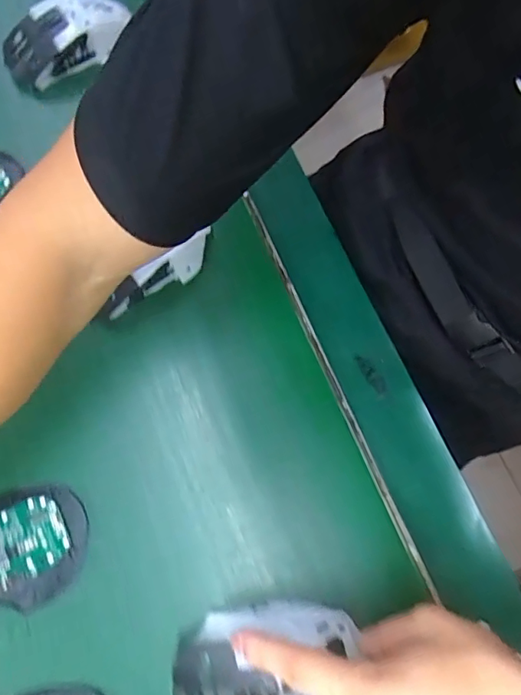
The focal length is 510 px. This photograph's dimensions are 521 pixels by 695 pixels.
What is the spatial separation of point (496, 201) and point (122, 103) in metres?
0.215

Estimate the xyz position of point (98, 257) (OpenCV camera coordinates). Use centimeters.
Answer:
(-7.7, -4.3, 23.2)

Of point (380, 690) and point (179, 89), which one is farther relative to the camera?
point (380, 690)

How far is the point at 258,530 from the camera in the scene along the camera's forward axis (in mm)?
357

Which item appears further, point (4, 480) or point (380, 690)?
point (4, 480)

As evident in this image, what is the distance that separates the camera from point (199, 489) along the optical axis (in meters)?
0.362

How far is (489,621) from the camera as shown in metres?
0.353

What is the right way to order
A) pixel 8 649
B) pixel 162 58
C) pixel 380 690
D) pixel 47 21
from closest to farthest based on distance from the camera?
1. pixel 162 58
2. pixel 380 690
3. pixel 8 649
4. pixel 47 21

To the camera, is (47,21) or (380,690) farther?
(47,21)

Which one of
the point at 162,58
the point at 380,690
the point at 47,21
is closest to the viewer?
the point at 162,58

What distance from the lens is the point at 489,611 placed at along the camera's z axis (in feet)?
1.159

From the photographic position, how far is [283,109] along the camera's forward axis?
212mm

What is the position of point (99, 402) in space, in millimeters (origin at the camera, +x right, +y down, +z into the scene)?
(-119, 40, 370)

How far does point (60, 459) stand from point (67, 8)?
0.366 m

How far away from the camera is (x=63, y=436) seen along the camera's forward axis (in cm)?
35.8

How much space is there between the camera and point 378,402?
38.2 centimetres

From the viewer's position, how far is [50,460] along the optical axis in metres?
0.353

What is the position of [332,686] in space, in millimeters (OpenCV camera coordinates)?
(33, 164, 267)

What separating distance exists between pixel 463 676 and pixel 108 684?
0.215 meters

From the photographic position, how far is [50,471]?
351 mm

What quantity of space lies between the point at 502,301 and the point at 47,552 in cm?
34.7

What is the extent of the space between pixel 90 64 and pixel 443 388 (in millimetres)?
403

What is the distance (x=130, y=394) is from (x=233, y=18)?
0.263m
